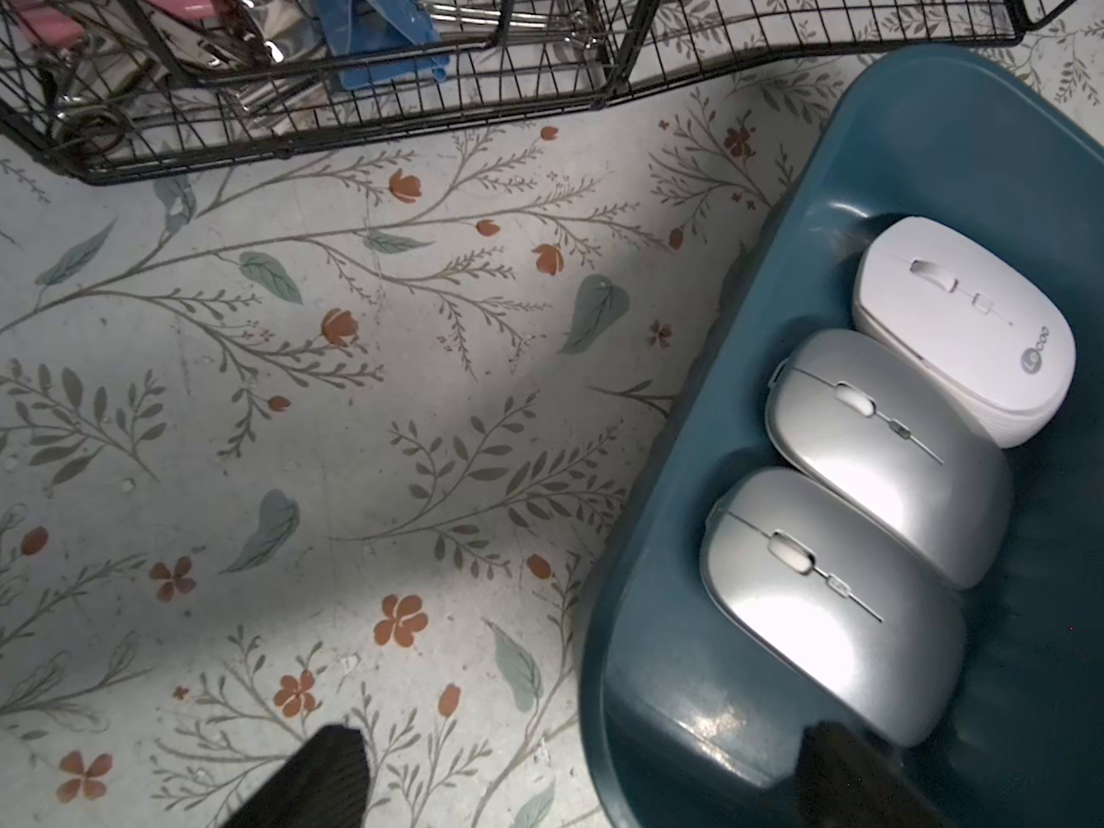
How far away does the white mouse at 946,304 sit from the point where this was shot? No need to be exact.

21 cm

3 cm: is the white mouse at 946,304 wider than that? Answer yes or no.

yes

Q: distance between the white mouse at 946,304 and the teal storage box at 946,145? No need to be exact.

5 cm

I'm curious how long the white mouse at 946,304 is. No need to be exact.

9 cm

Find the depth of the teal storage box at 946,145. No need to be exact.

20 cm

